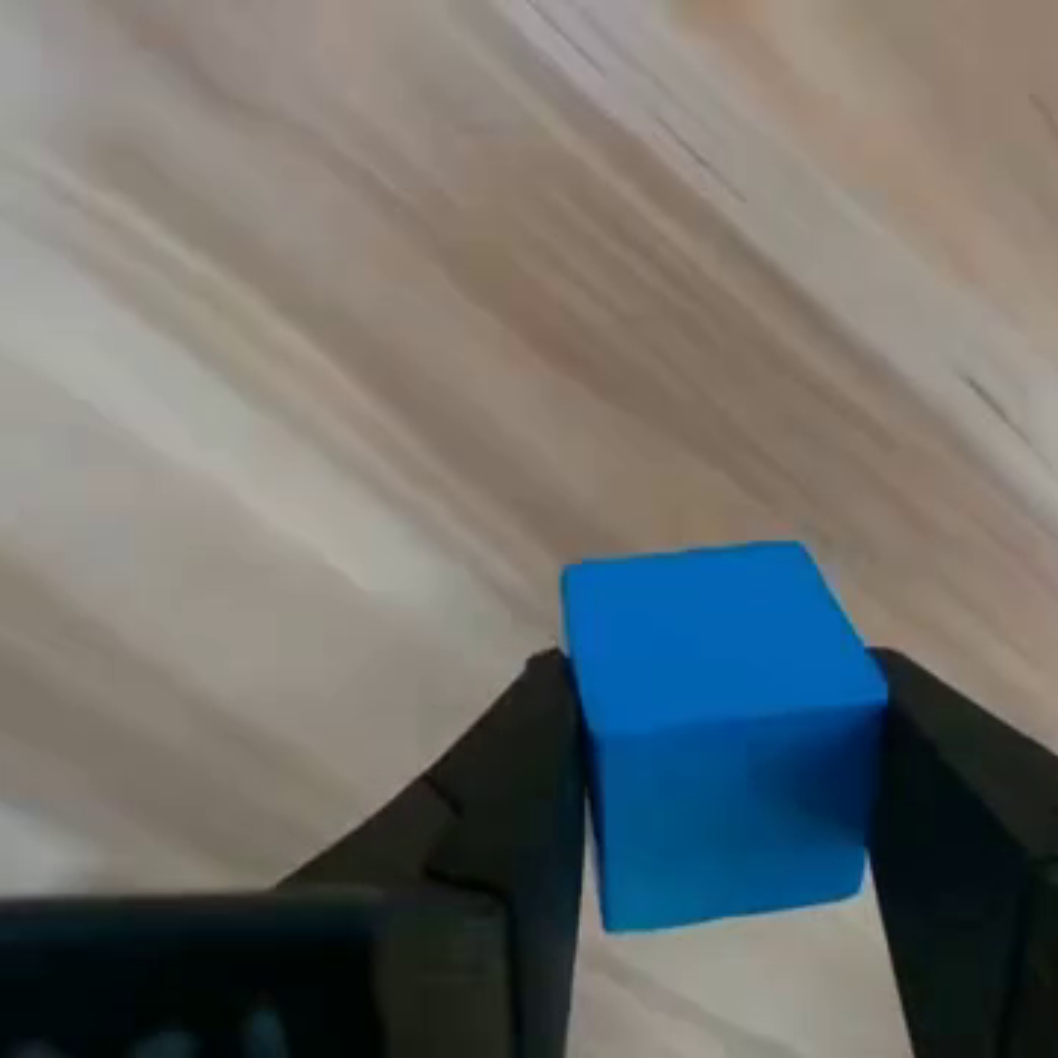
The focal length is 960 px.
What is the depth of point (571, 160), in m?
0.113
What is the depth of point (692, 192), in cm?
11.4
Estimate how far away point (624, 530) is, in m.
0.136
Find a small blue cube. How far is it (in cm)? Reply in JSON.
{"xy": [724, 706], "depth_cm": 8.8}
